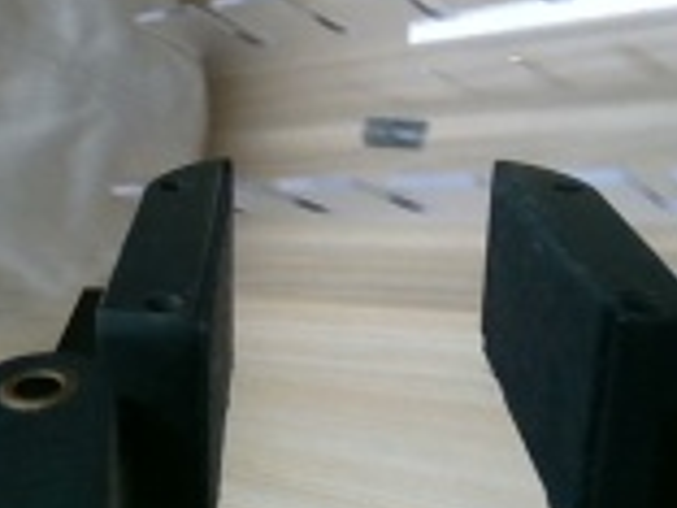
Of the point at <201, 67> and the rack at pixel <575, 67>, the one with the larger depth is the point at <201, 67>.
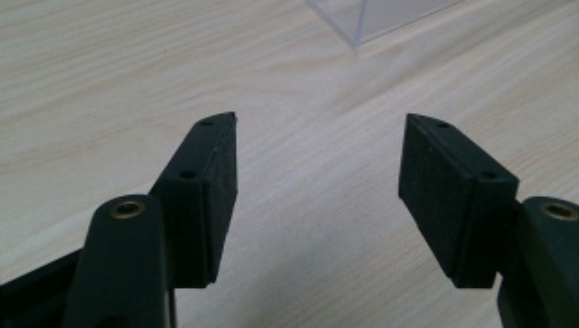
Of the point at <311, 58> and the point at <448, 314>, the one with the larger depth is the point at <311, 58>.
